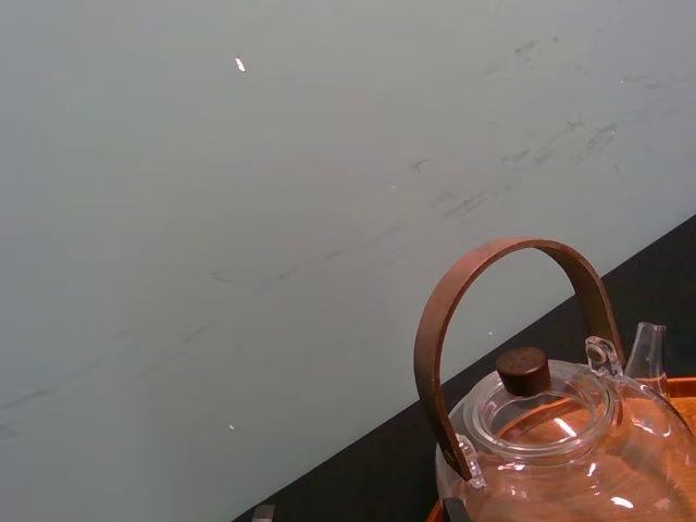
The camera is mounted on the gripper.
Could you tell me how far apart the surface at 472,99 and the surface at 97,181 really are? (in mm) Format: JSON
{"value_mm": 338}
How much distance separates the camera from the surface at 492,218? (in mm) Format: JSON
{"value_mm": 437}
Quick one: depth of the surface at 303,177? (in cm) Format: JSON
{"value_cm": 38.7}
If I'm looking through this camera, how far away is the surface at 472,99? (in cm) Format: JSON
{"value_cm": 40.6}
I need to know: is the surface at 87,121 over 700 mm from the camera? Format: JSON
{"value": false}
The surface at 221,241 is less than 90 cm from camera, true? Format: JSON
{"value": true}
